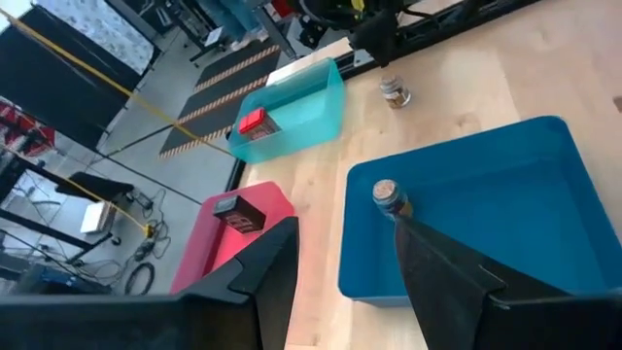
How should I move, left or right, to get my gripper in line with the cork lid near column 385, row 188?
right
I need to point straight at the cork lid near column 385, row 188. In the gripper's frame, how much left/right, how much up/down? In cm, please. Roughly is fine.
right 8, down 10
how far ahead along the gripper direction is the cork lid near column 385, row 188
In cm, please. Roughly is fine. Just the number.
28
